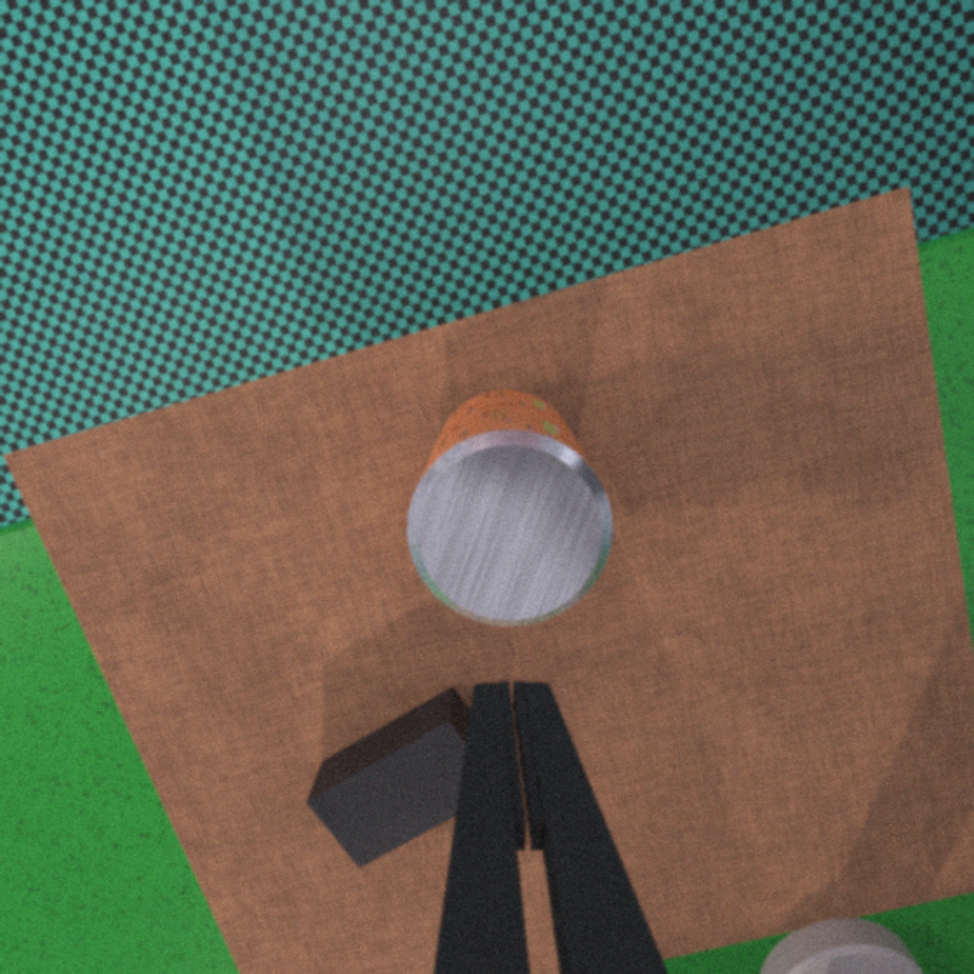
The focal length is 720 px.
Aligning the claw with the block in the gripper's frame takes 44 mm left and 157 mm down.
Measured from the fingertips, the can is 92 mm away.
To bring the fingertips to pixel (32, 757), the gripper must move 244 mm left, 171 mm down and 221 mm forward.
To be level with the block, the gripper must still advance 178 mm.
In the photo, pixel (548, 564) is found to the right of the gripper.
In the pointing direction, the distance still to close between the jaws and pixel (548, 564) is 90 mm.
